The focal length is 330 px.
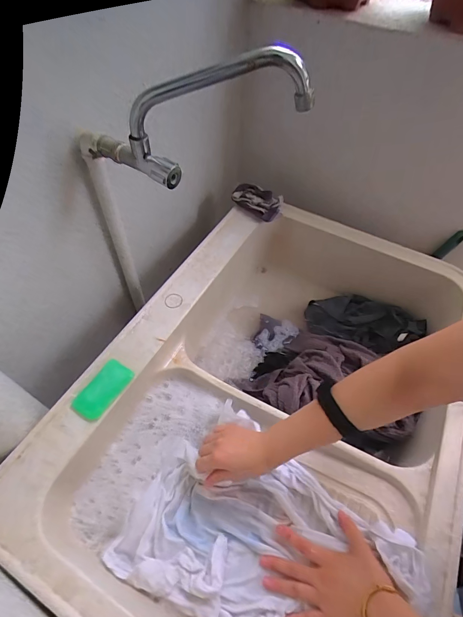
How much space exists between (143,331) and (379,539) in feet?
1.578

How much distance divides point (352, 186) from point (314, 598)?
2.952 feet

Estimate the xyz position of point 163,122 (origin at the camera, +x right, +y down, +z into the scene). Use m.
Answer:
(-0.121, -0.333, 0.581)

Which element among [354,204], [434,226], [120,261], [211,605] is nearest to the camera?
[211,605]

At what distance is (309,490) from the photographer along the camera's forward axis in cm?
51.3

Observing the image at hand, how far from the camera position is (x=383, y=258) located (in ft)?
2.567

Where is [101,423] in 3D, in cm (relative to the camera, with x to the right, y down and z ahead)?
(-20.7, 18.4, 51.9)

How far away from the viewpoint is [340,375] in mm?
634

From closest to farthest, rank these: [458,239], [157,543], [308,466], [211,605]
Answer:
[211,605] < [157,543] < [308,466] < [458,239]

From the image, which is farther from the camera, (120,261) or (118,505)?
(120,261)

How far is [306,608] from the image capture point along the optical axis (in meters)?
0.422

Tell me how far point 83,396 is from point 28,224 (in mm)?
279

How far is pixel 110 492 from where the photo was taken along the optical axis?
53.1 cm

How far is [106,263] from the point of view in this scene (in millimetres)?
659

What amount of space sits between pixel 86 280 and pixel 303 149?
22.86 inches

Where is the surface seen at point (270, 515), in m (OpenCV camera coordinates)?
(0.060, 0.321, 0.505)

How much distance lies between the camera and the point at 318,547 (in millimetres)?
452

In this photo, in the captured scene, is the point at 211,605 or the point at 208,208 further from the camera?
the point at 208,208

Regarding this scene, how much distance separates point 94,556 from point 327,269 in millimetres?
767

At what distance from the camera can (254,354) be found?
76.9cm

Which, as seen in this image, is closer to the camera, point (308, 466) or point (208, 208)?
point (308, 466)

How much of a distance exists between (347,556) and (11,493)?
46.7 cm

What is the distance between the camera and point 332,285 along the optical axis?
0.911 metres
